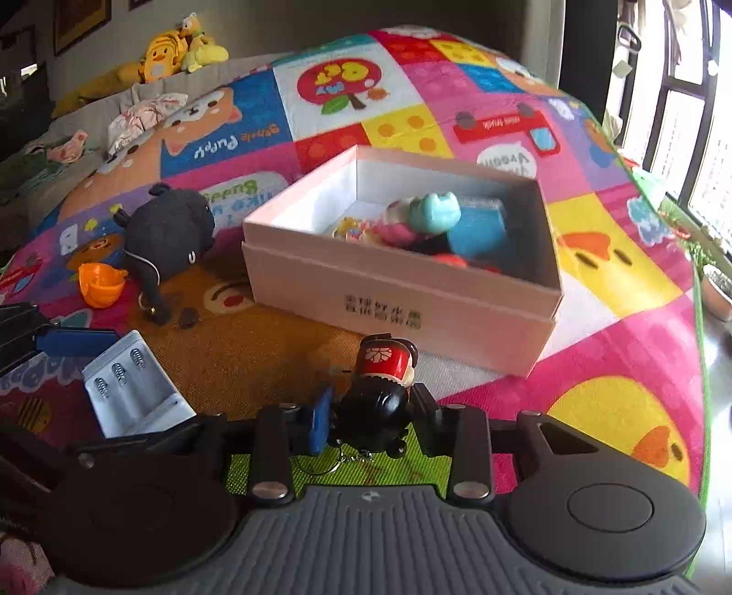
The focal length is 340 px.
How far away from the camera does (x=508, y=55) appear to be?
0.574 meters

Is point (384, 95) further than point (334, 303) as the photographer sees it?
Yes

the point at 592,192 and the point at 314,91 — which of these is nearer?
the point at 592,192

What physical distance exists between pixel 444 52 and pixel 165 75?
1325 mm

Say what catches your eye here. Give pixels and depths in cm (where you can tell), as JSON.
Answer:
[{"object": "light blue toy", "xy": [439, 211], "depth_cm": 22.5}, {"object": "open pale pink cardboard box", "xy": [458, 311], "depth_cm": 18.7}, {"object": "ring", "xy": [339, 460]}]

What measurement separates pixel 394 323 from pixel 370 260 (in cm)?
4.4

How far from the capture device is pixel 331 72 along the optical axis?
1.484 feet

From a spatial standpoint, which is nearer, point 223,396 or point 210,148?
point 223,396

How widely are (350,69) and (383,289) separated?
1.495ft

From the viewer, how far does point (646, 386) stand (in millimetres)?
186

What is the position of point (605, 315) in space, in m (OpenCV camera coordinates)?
(0.200, 0.005, 0.240)

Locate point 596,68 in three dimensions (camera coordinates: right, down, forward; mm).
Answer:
(699, -744, 679)

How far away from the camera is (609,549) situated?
0.034m

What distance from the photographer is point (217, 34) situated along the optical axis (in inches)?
39.51

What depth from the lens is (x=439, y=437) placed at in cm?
9.2

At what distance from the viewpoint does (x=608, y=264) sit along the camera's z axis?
318 mm

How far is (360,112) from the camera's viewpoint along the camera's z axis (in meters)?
0.428

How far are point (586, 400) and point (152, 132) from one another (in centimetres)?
64.1
